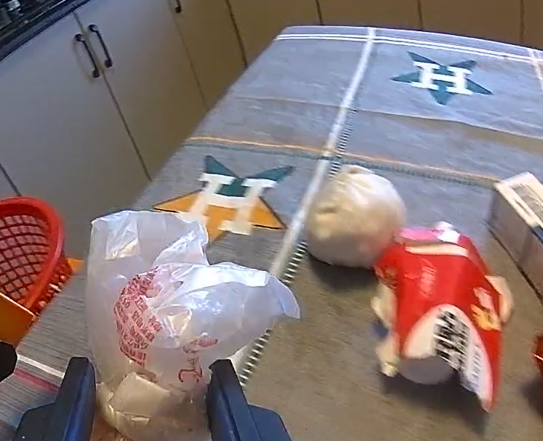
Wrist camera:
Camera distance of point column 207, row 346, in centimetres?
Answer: 11.1 cm from the camera.
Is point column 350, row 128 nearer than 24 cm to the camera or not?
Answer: no
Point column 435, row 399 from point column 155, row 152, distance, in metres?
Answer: Roughly 1.238 m.
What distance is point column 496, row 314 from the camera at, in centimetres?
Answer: Its depth is about 21.4 cm.
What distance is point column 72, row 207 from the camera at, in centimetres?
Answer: Close to 102.5 cm.
